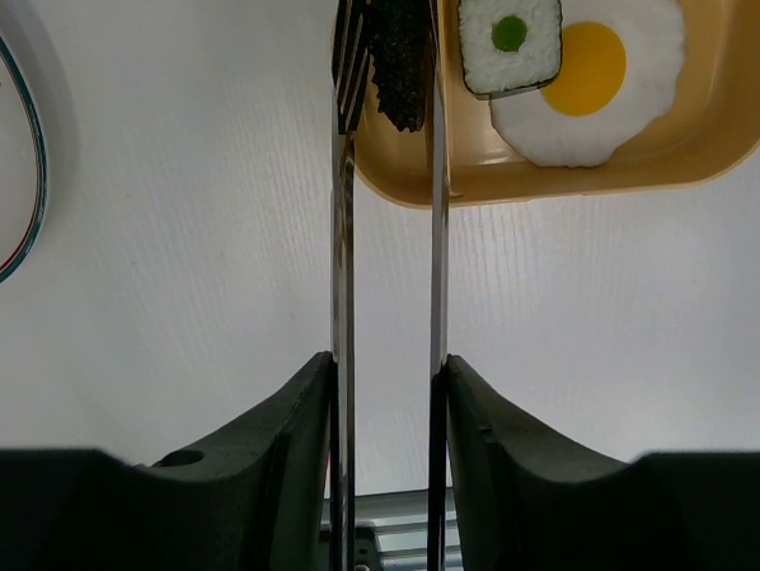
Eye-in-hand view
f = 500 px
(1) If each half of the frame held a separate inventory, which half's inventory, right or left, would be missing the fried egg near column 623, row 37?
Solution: left
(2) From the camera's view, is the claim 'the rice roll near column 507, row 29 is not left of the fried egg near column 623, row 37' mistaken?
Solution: yes
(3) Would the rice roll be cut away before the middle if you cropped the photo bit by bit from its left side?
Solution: no
